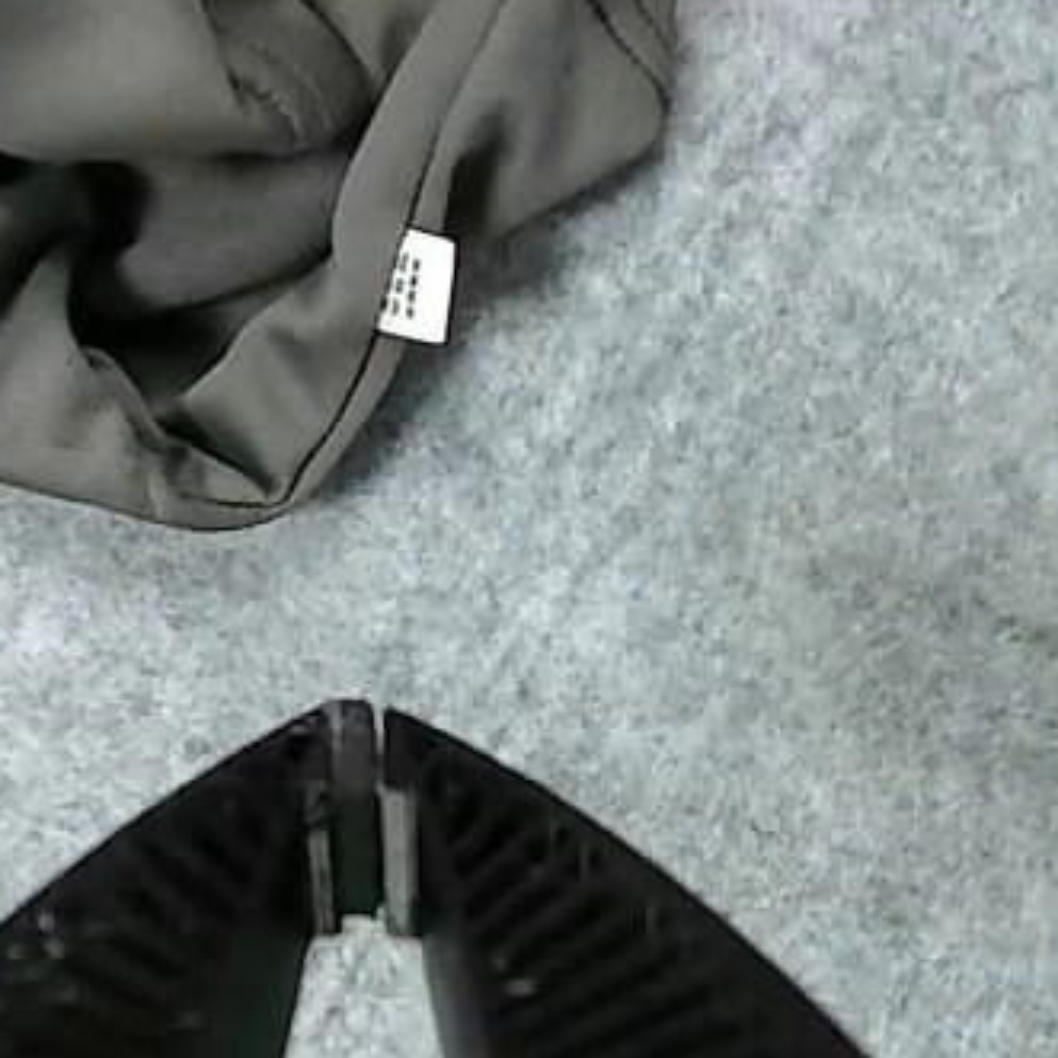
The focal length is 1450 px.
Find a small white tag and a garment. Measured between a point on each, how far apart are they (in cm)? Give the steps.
Small white tag: pixel (426, 260), depth: about 20.4 cm
Garment: pixel (84, 139), depth: about 19.1 cm
Offset in the image plane: about 4.7 cm
Depth offset = 20.4 - 19.1 = 1.3 cm
Straight-line distance = sqrt(offset in the image plane^2 + depth offset^2) = sqrt(4.7^2 + 1.3^2) = 4.9 cm
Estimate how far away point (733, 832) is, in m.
0.24
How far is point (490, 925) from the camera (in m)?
0.10
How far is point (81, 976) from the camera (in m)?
0.10
